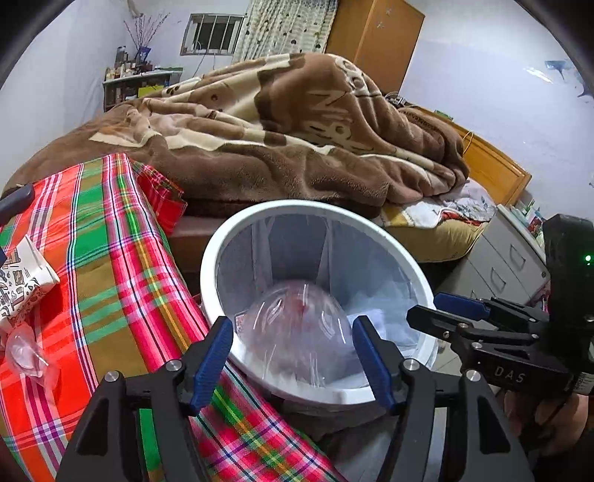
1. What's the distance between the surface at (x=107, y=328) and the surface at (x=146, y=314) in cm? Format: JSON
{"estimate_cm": 3.7}
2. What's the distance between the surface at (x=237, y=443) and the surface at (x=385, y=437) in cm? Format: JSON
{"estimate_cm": 14.8}
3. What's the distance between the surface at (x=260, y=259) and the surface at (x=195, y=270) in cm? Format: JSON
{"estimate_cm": 24.7}
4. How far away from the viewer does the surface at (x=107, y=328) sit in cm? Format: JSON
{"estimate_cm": 12.3}
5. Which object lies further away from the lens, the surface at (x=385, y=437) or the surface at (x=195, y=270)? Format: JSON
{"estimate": "surface at (x=195, y=270)"}
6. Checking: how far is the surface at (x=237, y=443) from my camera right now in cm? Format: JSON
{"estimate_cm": 10.1}
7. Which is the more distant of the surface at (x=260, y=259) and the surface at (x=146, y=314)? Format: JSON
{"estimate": "surface at (x=260, y=259)"}
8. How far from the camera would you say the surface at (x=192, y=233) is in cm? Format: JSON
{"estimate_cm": 41.9}
